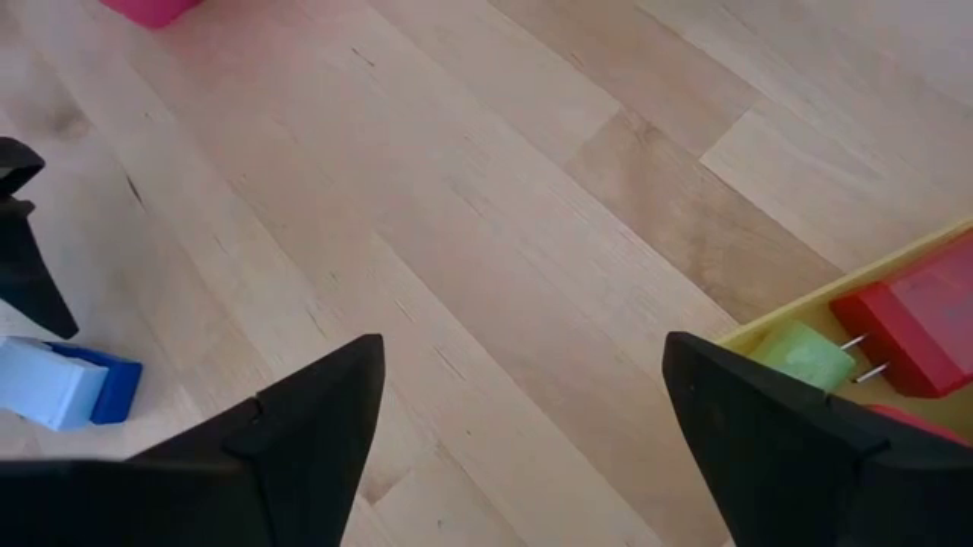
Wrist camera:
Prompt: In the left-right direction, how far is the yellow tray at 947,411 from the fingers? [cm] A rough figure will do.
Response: right: 17 centimeters

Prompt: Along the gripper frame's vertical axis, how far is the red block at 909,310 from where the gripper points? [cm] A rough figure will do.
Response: down: 2 centimeters

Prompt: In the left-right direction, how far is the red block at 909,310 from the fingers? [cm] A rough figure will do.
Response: right: 15 centimeters

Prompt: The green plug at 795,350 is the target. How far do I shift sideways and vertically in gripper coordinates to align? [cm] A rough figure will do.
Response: right: 11 centimeters, down: 4 centimeters

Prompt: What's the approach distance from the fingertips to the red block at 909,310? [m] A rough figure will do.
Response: roughly 0.07 meters

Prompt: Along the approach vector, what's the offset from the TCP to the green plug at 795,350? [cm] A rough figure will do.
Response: roughly 7 centimeters

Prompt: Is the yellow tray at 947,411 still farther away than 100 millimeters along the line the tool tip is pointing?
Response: no

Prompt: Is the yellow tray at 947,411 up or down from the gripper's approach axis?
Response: down

